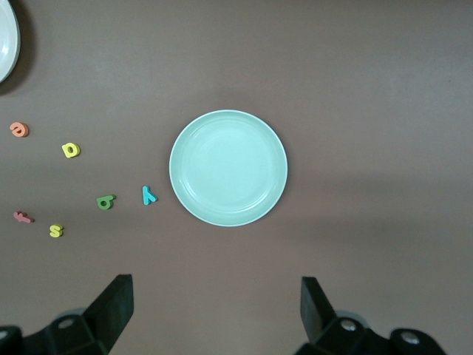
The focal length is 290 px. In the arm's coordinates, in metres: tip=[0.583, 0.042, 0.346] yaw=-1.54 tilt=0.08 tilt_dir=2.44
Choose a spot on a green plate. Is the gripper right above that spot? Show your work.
Green plate: pixel (228, 168)
Going straight down, the gripper lands at: (241, 177)
Offset right in the image ≈ -0.022 m
Offset up in the image ≈ 0.017 m
Image right, in the arm's axes = (cos(yaw), sin(yaw)) = (cos(-1.54), sin(-1.54)) = (0.031, -1.000)
Image up, in the arm's axes = (-sin(yaw), cos(yaw)) = (1.000, 0.031)
Move = offset right × image right + offset up × image up = -0.022 × (0.031, -1.000) + 0.017 × (1.000, 0.031) = (0.016, 0.023) m
New position = tip + move = (0.583, 0.042) + (0.016, 0.023) = (0.599, 0.065) m
Length of the move = √(0.016² + 0.023²) = 0.028 m
Lined up (within 0.02 m)? 0.028 ≥ 0.02, so no
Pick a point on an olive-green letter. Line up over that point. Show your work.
Olive-green letter: pixel (106, 201)
Going straight down, the gripper lands at: (241, 177)
Offset right in the image ≈ -0.247 m
Offset up in the image ≈ -0.043 m
Image right, in the arm's axes = (cos(yaw), sin(yaw)) = (cos(-1.54), sin(-1.54)) = (0.031, -1.000)
Image up, in the arm's axes = (-sin(yaw), cos(yaw)) = (1.000, 0.031)
Move = offset right × image right + offset up × image up = -0.247 × (0.031, -1.000) + (-0.043) × (1.000, 0.031) = (-0.051, 0.246) m
New position = tip + move = (0.583, 0.042) + (-0.051, 0.246) = (0.532, 0.288) m
Length of the move = √((-0.051)² + 0.246²) = 0.251 m
Lined up to begin with (within 0.02 m)? 0.251 ≥ 0.02, so no
